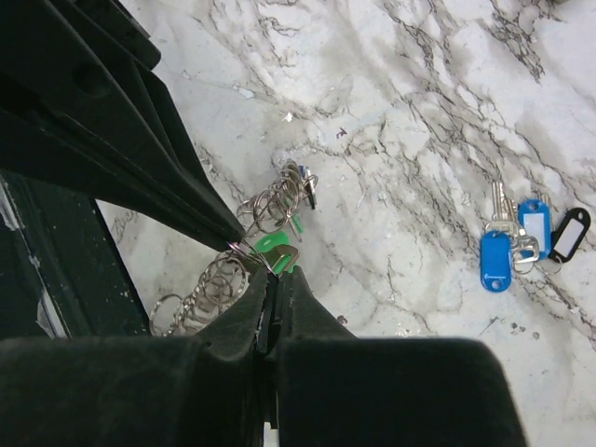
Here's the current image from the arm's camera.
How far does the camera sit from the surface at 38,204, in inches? 11.9 inches or so.
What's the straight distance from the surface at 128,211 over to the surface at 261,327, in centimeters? Straight line: 25.7 centimeters.
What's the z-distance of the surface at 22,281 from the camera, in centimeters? 29.7 centimeters.
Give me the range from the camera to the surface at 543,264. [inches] About 11.4 inches.
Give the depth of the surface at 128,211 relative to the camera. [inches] Estimated at 11.9 inches.
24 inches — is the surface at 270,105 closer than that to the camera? Yes
